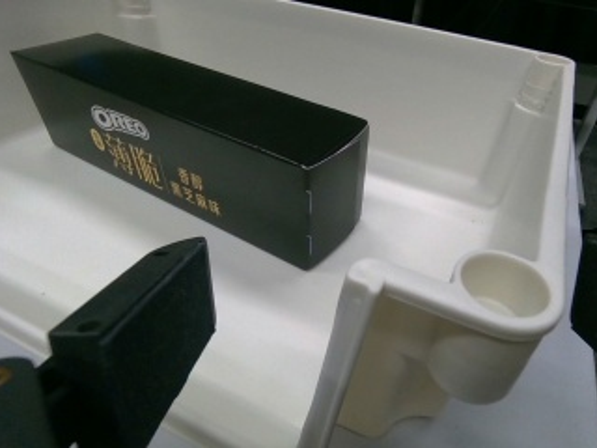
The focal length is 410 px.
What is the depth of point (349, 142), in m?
0.163
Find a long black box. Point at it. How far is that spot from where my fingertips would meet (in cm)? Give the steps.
Where the fingertips would meet: pixel (389, 247), depth ≈ 11.2 cm
Long black box: pixel (243, 154), depth ≈ 15.7 cm
Ahead = object depth - fingertip depth = 15.7 - 11.2 = 4.5 cm
Right of the fingertips ≈ -5.3 cm
Down from the fingertips ≈ -3.3 cm
Total distance = √(ahead² + right² + down²) = √(4.5² + (-5.3)² + (-3.3)²) = 7.7 cm
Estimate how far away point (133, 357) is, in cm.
6.3
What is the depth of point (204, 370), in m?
0.141
